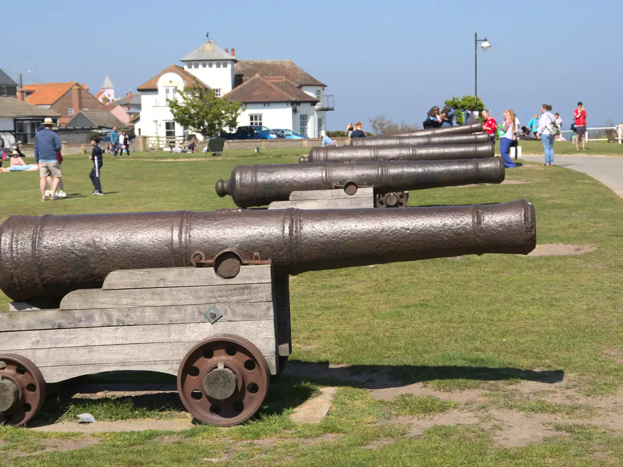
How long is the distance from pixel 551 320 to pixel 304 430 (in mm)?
3330

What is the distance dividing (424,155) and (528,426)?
35.1 feet

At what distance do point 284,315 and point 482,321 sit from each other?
8.12 feet

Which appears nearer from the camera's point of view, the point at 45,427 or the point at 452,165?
the point at 45,427

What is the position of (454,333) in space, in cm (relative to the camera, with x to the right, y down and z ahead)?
(121, 84, 718)

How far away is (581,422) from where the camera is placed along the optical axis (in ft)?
16.4

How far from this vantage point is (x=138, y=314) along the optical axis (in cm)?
520

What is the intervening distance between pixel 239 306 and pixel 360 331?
8.38 feet

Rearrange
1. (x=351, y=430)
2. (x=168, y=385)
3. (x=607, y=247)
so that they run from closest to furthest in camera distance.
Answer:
1. (x=351, y=430)
2. (x=168, y=385)
3. (x=607, y=247)

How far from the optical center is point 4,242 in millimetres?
5269

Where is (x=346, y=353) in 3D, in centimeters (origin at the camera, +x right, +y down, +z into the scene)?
(28, 96, 680)

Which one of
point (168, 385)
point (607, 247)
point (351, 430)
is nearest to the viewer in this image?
point (351, 430)

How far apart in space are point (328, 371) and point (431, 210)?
1.62m

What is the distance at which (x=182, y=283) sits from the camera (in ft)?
17.0

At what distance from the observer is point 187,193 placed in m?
20.7

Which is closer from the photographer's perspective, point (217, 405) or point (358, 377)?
point (217, 405)

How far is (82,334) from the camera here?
5.25 meters

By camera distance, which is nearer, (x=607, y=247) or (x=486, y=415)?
(x=486, y=415)

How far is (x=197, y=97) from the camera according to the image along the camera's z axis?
6229 centimetres

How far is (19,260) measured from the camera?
208 inches

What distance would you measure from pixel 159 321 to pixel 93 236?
68cm

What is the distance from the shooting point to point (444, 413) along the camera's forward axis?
17.3ft

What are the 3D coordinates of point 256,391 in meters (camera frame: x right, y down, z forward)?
(-0.34, 0.97, 5.20)
